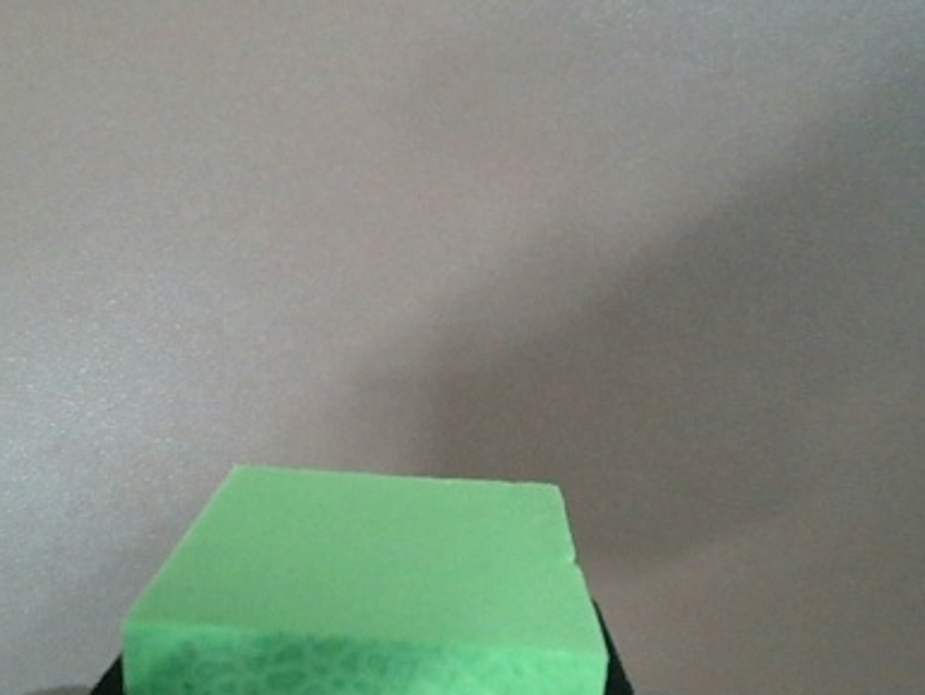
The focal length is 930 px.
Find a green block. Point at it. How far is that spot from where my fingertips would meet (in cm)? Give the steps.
Where the fingertips would meet: pixel (379, 668), depth: about 16.4 cm
Green block: pixel (368, 655), depth: about 11.2 cm
Ahead = object depth - fingertip depth = 11.2 - 16.4 = -5.2 cm
Right of the fingertips: about 0.2 cm
Down from the fingertips: about -2.1 cm
Total distance = sqrt(ahead^2 + right^2 + down^2) = sqrt((-5.2)^2 + 0.2^2 + (-2.1)^2) = 5.6 cm
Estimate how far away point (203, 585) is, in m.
0.122
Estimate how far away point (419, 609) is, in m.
0.119
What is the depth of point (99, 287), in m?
0.238
